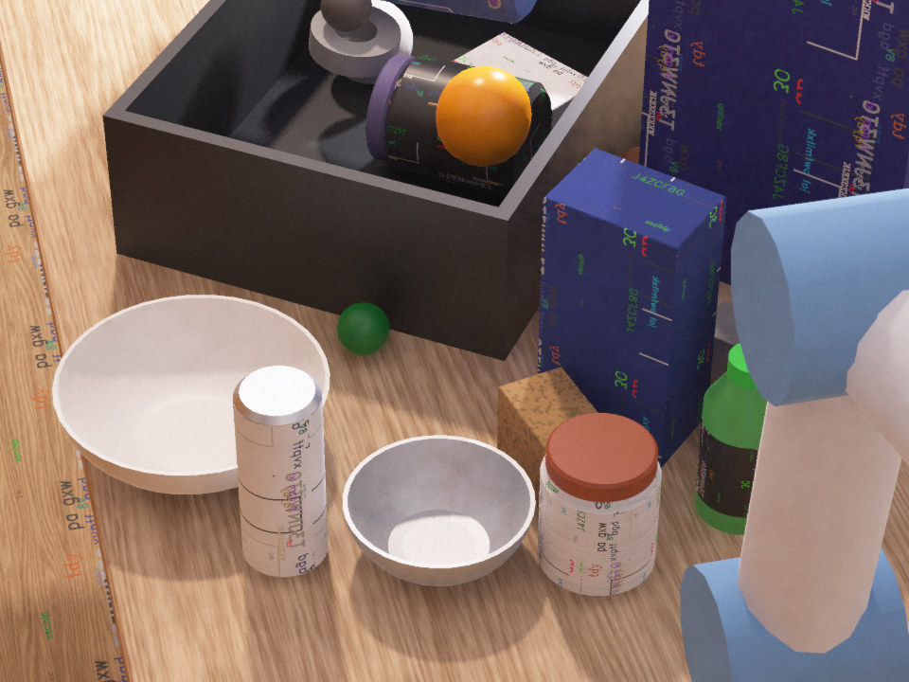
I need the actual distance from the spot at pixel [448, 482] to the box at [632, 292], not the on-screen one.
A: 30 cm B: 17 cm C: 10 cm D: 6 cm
B
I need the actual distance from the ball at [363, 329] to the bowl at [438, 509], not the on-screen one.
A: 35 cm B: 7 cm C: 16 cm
C
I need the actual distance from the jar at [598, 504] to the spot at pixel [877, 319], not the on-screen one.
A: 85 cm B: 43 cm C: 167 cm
B
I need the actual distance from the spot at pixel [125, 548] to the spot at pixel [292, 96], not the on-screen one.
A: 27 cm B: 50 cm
B
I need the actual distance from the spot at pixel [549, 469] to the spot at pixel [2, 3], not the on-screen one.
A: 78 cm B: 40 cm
A
